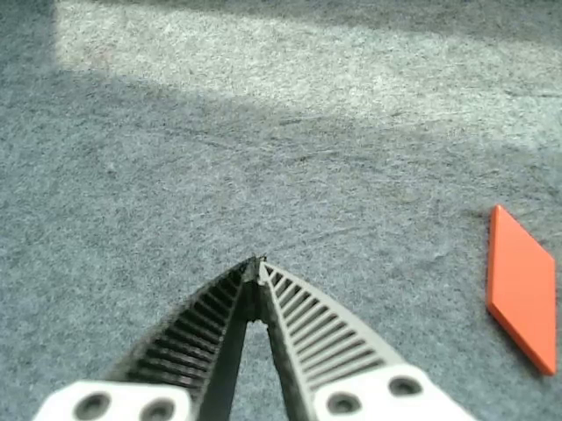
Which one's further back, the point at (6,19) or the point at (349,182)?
The point at (6,19)
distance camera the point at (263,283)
11.9 centimetres
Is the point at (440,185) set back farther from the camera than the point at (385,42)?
Nope
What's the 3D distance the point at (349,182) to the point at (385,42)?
10.1 centimetres
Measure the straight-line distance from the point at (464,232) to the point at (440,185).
2.7 centimetres
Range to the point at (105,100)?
24.7 centimetres
